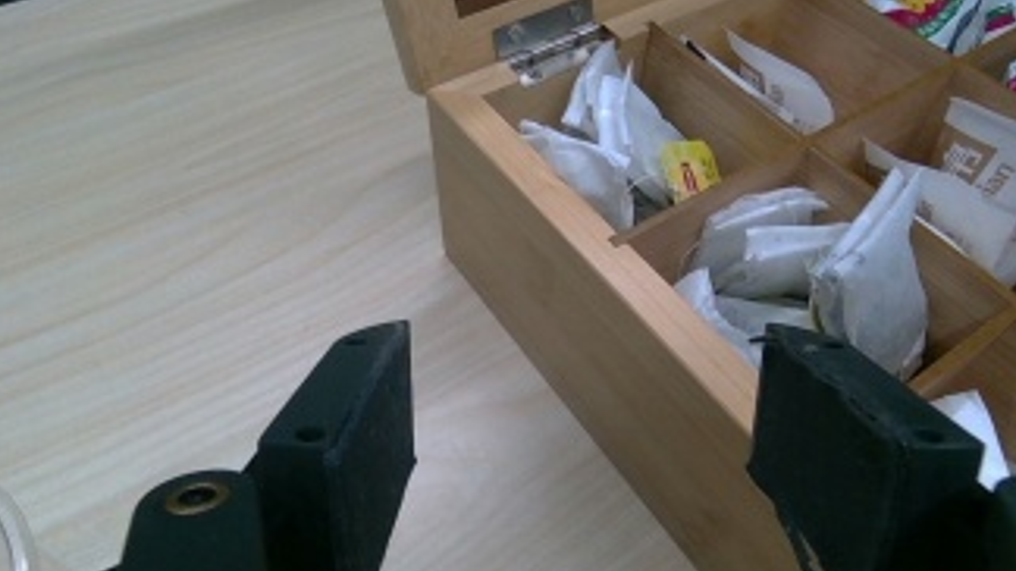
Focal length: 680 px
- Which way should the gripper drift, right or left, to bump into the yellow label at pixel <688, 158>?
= right
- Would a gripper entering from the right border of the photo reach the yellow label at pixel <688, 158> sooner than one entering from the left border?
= yes
